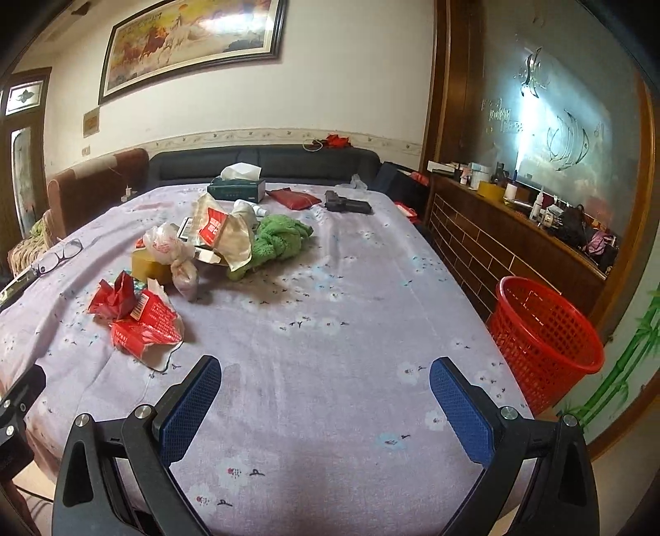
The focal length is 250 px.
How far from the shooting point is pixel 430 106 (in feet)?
4.064

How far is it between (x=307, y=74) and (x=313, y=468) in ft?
6.744

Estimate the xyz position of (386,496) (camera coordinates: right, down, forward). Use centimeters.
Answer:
(3.9, 13.6, 11.7)

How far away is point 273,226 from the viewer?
0.336m

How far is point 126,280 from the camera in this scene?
21.4cm

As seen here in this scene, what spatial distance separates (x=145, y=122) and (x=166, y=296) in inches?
93.05

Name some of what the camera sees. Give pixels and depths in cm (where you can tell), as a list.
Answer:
- red mesh basket [544,334]
- tissue box [236,187]: 58.1 cm
- wooden sideboard [516,248]: 59.2 cm
- red pouch [295,197]: 61.1 cm
- green cloth [276,239]: 33.4 cm
- red packet [144,325]: 21.3 cm

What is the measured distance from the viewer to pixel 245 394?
181 mm

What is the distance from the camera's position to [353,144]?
1.648m

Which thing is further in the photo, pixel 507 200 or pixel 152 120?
pixel 152 120

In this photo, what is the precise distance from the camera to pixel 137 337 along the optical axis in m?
0.182

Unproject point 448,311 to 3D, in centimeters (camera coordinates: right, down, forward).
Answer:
(15.5, 3.4, 29.3)

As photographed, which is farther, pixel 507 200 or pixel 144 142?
pixel 144 142

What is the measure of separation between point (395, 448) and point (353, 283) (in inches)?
8.55

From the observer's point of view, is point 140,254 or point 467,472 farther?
point 140,254

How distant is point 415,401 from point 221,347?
0.180m

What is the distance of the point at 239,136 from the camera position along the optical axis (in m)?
1.609

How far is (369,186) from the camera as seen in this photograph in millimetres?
1495
